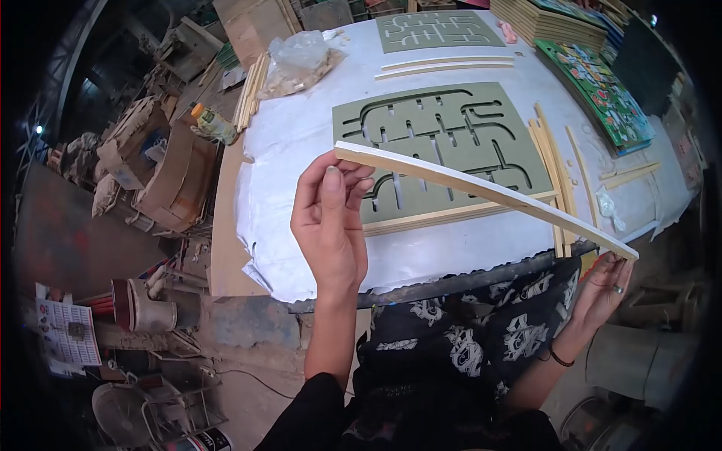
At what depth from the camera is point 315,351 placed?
0.291 m

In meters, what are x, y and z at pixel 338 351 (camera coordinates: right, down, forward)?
(-0.037, 0.179, 0.281)

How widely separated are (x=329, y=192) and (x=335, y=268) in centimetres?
7.0

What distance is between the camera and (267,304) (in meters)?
1.097

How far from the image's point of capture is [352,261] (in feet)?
0.729

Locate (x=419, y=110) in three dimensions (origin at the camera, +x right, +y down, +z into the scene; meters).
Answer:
(0.114, -0.231, 0.435)

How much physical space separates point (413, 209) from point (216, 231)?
460 millimetres

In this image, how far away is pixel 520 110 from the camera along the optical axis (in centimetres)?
39.5

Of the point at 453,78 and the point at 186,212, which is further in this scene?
the point at 186,212

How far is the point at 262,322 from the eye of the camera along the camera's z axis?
3.529 ft

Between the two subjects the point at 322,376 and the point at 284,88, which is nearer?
the point at 322,376

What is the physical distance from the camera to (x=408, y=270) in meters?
0.378

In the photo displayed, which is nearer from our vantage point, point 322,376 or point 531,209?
point 531,209

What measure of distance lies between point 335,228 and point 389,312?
327mm

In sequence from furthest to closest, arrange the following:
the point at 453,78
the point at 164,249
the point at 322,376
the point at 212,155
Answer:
the point at 164,249 → the point at 212,155 → the point at 453,78 → the point at 322,376

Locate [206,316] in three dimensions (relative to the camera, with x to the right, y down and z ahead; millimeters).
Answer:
(-1029, 617, 1149)

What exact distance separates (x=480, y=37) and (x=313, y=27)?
1.521 metres

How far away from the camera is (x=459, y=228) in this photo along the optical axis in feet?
1.238

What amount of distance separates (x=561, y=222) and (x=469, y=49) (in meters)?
0.597

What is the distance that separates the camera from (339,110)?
0.467 meters

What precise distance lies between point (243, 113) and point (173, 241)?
151.5 cm

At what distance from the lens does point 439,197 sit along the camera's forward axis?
372 mm

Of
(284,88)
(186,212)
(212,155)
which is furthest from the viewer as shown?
(212,155)
